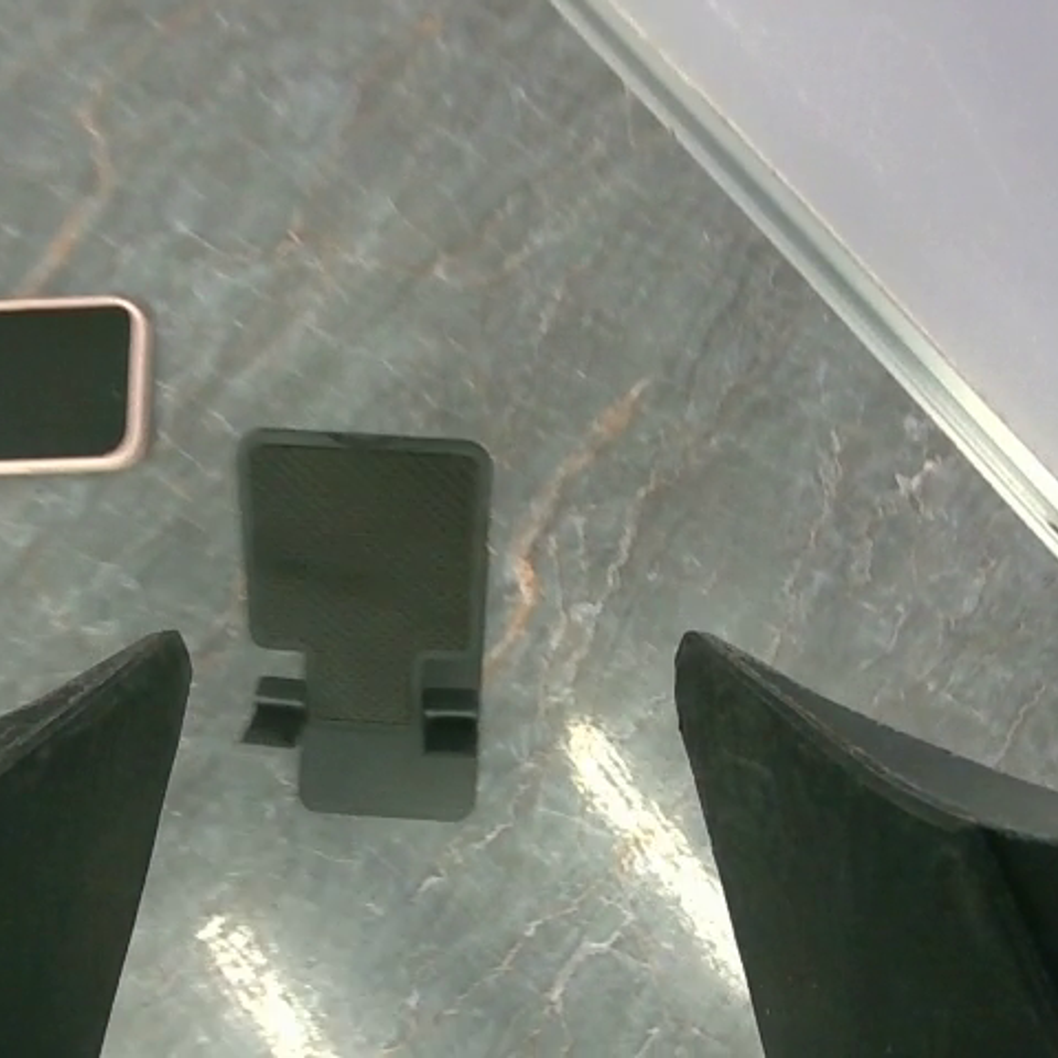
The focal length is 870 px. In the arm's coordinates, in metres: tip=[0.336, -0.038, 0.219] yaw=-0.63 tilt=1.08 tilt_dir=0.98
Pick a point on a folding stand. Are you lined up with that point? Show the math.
Folding stand: at (364, 618)
Going straight down, the gripper lands at: (462, 679)
Offset right in the picture ≈ -0.027 m
Offset up in the picture ≈ 0.016 m
Picture right, in the arm's axes = (cos(yaw), sin(yaw)) = (cos(-0.63), sin(-0.63)) = (0.808, -0.589)
Picture up, in the arm's axes = (-sin(yaw), cos(yaw)) = (0.589, 0.808)
Move = offset right * picture right + offset up * picture up = -0.027 * (0.808, -0.589) + 0.016 * (0.589, 0.808) = (-0.012, 0.029) m
Target = tip + move = (0.336, -0.038) + (-0.012, 0.029) = (0.324, -0.009) m
Length of the move = sqrt((-0.012)^2 + 0.029^2) = 0.031 m
Lined up (within 0.02 m)? 0.031 >= 0.02, so no
